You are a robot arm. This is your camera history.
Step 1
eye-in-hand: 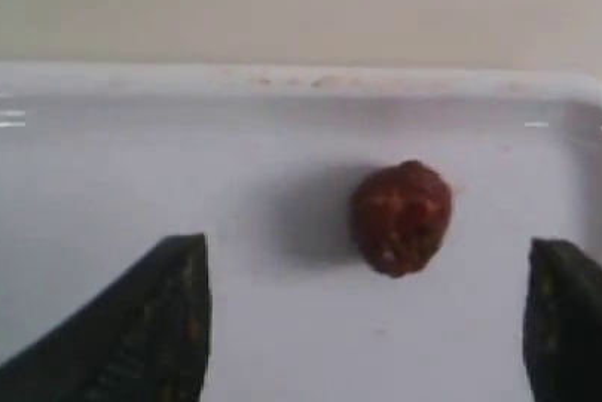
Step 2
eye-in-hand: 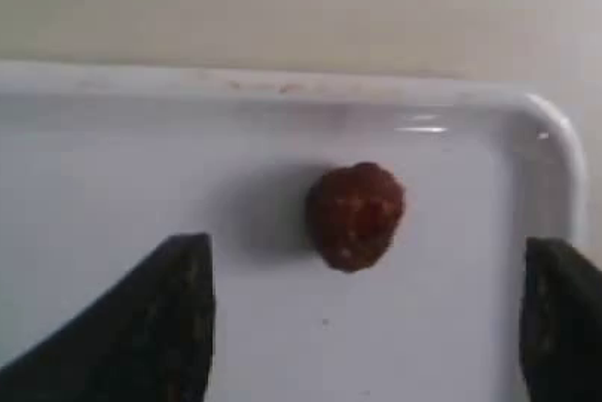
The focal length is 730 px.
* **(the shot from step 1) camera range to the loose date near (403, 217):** 16 centimetres
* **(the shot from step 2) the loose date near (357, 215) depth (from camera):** 17 centimetres
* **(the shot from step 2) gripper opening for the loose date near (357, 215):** 2 centimetres
